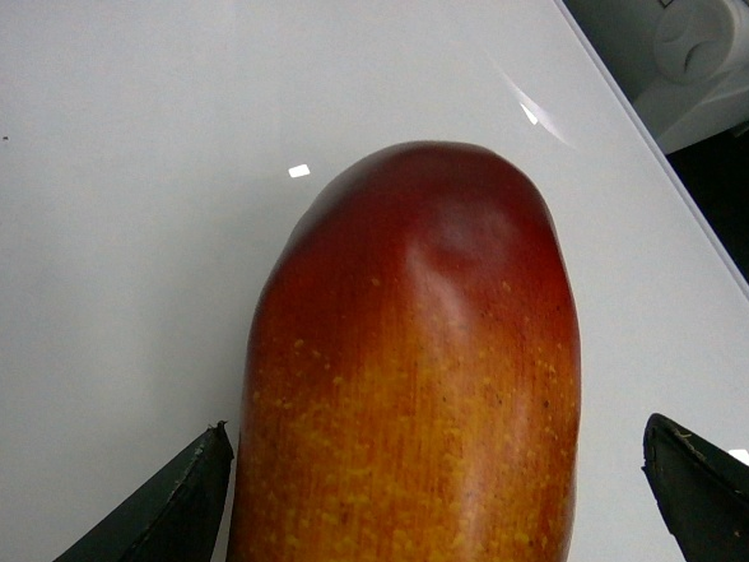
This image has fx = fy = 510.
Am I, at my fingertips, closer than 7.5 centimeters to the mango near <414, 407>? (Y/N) Y
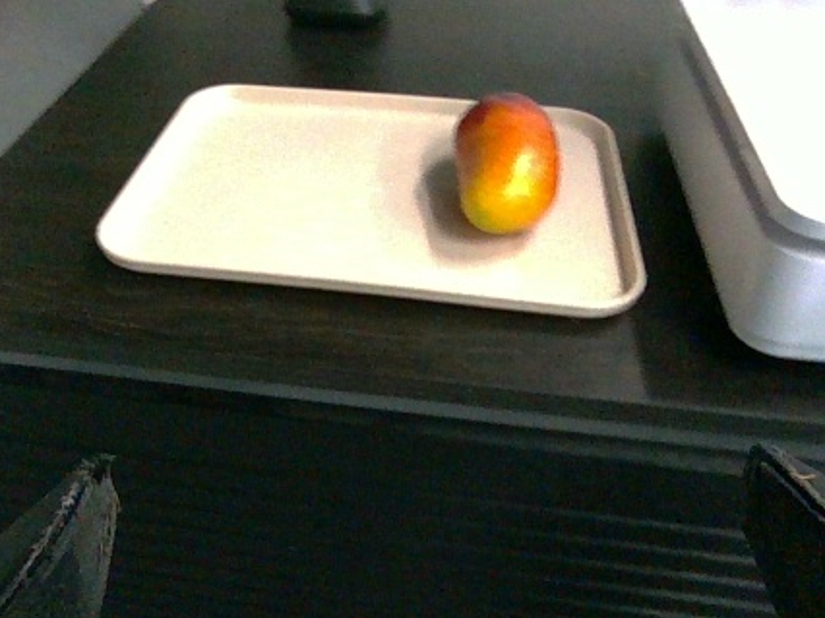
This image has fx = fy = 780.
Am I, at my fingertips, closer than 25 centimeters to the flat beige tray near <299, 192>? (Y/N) N
